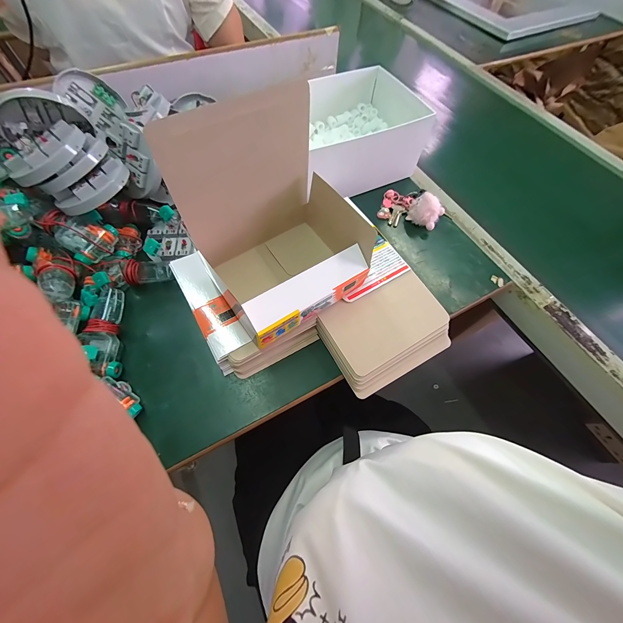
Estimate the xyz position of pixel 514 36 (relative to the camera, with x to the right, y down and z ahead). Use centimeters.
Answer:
(65.1, -88.3, 90.9)

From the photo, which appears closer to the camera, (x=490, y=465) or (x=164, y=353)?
(x=490, y=465)

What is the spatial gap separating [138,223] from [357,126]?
46.1 centimetres

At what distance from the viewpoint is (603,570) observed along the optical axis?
13.2cm

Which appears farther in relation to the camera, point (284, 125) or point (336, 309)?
point (336, 309)

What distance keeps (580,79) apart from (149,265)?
5.676ft

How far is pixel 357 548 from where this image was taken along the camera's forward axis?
0.544 ft

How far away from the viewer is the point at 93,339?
0.359 meters

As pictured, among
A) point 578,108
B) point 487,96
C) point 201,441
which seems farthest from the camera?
point 578,108

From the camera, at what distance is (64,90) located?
42.2 centimetres

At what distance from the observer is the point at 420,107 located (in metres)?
0.504

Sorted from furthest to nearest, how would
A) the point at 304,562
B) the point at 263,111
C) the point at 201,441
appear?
the point at 201,441 > the point at 263,111 > the point at 304,562

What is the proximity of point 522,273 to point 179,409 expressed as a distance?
564 millimetres

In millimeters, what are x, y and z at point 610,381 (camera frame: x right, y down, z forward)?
(425, 100, 402)

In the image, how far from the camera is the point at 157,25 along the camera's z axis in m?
0.649

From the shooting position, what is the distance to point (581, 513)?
5.86 inches

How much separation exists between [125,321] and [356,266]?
0.324 metres

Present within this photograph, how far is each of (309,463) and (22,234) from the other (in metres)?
0.512

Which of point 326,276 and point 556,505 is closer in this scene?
point 556,505

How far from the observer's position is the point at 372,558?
16.0cm

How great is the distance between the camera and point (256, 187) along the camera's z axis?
0.335m

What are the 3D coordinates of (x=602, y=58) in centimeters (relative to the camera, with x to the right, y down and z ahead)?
(154.3, -134.1, 150.1)

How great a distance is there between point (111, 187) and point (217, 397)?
0.321 m
